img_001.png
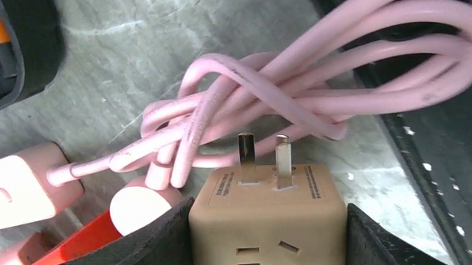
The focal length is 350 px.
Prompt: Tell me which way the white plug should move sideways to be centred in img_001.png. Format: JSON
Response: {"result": "right"}

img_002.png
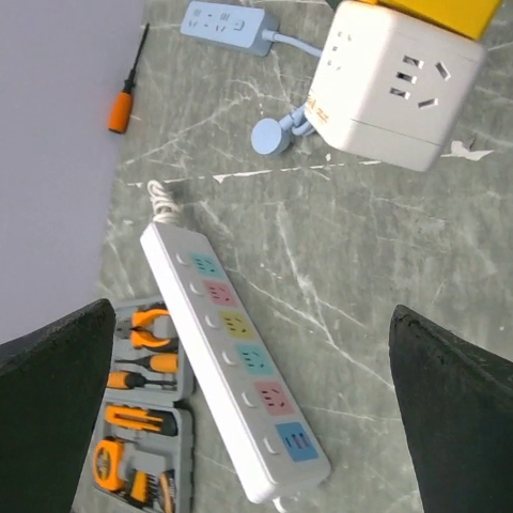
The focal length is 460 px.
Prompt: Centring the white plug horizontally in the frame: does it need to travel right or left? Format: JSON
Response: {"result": "left"}

